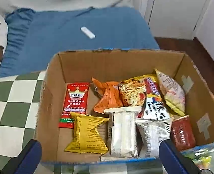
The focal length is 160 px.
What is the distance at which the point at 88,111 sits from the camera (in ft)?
1.182

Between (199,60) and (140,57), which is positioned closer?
(140,57)

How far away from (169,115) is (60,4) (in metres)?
1.439

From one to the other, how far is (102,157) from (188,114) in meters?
0.238

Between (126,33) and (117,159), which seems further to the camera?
(126,33)

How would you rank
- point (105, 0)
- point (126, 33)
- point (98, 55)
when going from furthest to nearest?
1. point (105, 0)
2. point (126, 33)
3. point (98, 55)

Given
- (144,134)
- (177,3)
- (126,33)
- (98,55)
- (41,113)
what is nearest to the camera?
(41,113)

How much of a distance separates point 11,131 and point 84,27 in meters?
1.050

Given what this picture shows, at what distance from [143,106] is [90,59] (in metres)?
0.163

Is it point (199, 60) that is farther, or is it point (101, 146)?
point (199, 60)

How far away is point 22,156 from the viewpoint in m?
0.077

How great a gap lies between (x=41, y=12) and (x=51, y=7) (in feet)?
0.379

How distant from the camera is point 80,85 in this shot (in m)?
0.399

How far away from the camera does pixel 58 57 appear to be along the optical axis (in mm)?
345

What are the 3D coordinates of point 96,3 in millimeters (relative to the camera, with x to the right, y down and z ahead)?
(-90, -832, 1386)

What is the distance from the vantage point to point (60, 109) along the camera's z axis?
1.144ft

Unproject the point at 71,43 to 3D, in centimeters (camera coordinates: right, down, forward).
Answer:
(-24.8, -31.4, 106.4)

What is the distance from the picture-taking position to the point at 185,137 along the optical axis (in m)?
0.296

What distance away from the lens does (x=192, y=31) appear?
197.8 cm

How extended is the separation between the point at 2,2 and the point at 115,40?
121.4cm

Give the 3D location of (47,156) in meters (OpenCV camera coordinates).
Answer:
(-0.103, 0.121, 0.238)

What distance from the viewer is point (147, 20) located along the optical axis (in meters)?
1.771

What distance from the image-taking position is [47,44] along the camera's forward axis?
41.06 inches
